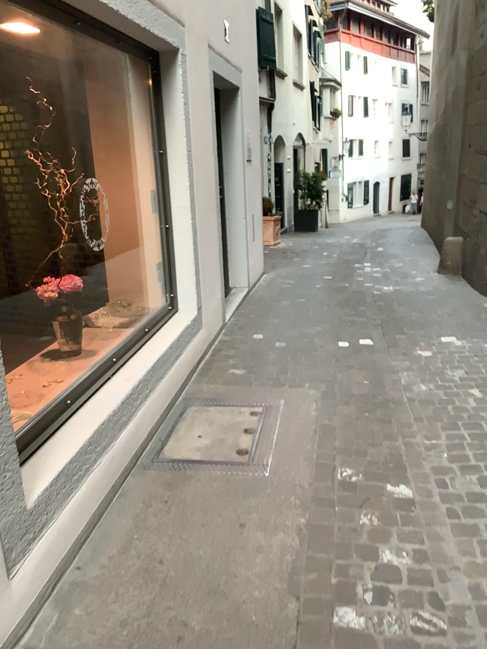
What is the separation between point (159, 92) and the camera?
3753 mm

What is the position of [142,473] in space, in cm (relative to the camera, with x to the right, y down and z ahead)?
(-47, 70, 278)

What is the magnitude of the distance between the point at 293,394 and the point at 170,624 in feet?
6.36

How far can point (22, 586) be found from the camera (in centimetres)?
184

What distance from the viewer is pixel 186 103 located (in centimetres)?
381

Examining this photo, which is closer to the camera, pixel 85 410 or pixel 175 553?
pixel 175 553

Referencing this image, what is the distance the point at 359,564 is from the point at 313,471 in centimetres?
65

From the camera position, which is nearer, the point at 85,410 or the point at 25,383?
the point at 85,410

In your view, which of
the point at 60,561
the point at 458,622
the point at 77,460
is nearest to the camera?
the point at 458,622

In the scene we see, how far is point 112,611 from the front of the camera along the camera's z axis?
195 centimetres

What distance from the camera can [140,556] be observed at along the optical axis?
221 cm

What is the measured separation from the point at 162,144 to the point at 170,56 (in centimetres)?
53

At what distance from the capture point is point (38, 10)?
7.71 feet

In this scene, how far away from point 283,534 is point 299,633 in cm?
49

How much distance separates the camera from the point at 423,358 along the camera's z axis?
13.9ft

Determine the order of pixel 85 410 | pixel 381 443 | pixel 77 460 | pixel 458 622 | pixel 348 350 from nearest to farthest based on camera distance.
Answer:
pixel 458 622 → pixel 77 460 → pixel 85 410 → pixel 381 443 → pixel 348 350

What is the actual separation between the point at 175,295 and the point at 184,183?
2.49ft

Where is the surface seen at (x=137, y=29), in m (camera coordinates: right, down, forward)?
(-0.53, -1.47, 2.93)

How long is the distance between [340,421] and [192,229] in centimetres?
166

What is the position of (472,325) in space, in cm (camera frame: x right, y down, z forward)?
(191, 1, 490)

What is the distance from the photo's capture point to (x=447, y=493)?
2558 mm

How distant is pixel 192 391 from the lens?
3.77 meters

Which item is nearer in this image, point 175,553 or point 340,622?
point 340,622
